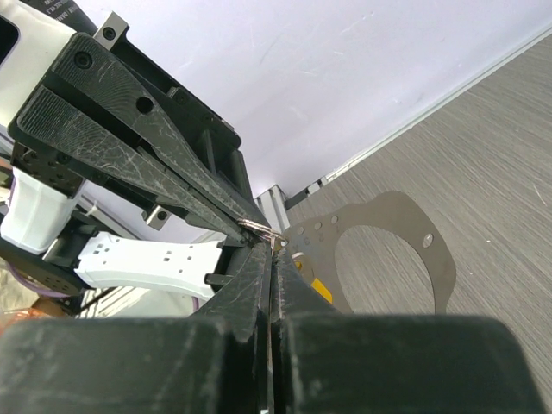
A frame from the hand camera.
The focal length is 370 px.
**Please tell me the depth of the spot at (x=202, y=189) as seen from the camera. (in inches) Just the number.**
6.4

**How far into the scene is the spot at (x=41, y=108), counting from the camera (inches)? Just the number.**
6.5

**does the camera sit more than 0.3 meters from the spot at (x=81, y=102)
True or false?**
False

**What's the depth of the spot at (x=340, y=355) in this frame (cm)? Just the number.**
3.3

